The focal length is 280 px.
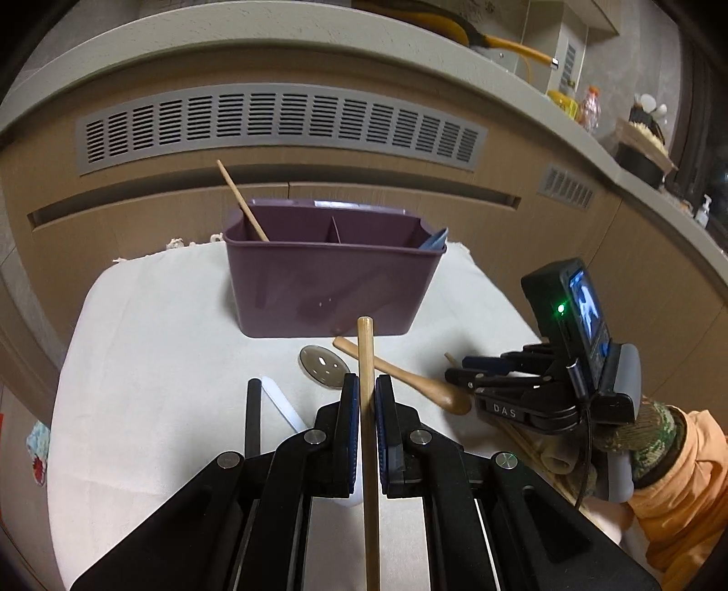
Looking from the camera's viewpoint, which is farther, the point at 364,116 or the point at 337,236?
the point at 364,116

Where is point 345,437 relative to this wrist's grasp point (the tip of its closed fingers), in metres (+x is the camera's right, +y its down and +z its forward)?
(-0.006, 0.002, -0.057)

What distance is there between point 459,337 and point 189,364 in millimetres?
287

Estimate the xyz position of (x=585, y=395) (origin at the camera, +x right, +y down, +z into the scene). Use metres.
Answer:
(0.134, 0.054, 0.126)

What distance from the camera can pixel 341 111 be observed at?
28.1cm

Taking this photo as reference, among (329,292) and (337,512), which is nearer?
(337,512)

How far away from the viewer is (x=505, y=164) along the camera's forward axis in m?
0.408

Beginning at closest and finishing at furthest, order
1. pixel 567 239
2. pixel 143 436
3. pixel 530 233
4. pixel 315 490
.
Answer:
pixel 315 490
pixel 143 436
pixel 530 233
pixel 567 239

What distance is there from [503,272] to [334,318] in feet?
1.696

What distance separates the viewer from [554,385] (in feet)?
0.518

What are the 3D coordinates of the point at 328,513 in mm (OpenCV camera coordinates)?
(-25, 142, 155)

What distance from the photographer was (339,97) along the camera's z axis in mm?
268

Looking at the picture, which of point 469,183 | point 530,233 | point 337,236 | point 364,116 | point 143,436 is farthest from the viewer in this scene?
point 530,233

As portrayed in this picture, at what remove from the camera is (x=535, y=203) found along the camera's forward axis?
1.626 feet

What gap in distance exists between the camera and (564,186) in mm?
487

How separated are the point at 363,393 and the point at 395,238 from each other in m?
0.219

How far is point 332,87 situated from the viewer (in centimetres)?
25.7

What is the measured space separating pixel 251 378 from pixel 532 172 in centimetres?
57.8

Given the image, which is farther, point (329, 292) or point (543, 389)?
point (329, 292)

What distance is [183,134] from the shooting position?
22.9 centimetres

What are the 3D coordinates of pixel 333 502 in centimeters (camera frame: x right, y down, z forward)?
(-2.2, 13.7, 16.1)

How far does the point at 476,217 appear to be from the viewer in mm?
472

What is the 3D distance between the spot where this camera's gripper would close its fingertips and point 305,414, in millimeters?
106

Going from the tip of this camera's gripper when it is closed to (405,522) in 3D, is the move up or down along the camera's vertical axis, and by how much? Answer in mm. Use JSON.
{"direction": "down", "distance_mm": 120}

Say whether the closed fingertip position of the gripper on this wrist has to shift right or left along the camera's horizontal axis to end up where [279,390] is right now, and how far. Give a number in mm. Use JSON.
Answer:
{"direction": "left", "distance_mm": 72}

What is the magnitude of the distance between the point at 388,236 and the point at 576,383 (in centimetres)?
23.0

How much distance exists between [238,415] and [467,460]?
18.8 cm
